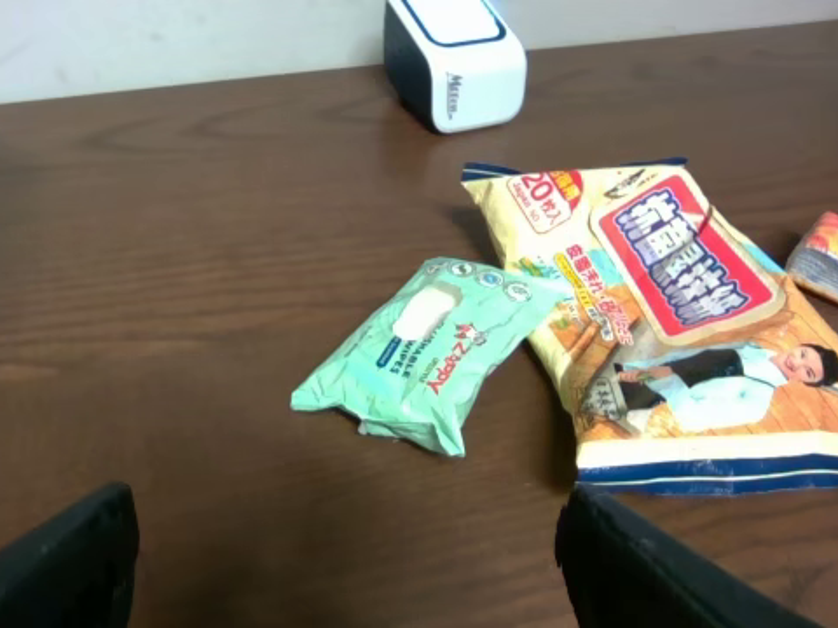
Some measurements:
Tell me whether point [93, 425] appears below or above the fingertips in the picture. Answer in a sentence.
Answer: Point [93, 425] appears above the fingertips in the picture.
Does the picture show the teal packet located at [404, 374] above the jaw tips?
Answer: Yes.
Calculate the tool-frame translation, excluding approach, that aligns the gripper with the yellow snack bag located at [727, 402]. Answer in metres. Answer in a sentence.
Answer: The alignment correction needed for the yellow snack bag located at [727, 402] in gripper coordinates is 0.141 metres to the right and 0.048 metres down.
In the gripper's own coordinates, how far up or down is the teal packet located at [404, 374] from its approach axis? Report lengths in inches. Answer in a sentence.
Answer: The TCP, moving up or down in the gripper frame to center on the teal packet located at [404, 374], needs to go 2.2 inches down.
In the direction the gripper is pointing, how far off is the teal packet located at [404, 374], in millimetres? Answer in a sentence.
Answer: The approach depth from the fingertips to the teal packet located at [404, 374] is about 136 millimetres.
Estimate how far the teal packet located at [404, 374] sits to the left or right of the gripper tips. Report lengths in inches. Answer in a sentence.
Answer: Relative to the jaws, the side-to-side position of the teal packet located at [404, 374] is 1.0 inches to the right.
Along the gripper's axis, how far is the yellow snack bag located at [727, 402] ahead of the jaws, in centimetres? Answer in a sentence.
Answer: Along where the gripper points, the separation between its tips and the yellow snack bag located at [727, 402] is 10.1 centimetres.
